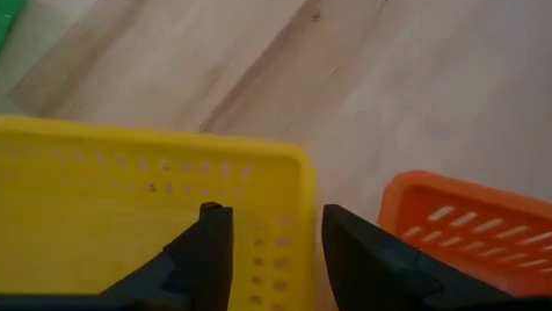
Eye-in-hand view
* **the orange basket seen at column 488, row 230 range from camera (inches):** 6
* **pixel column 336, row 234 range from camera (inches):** 4
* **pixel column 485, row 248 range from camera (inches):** 6
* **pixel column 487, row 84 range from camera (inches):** 8
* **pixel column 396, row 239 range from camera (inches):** 3
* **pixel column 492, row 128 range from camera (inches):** 7
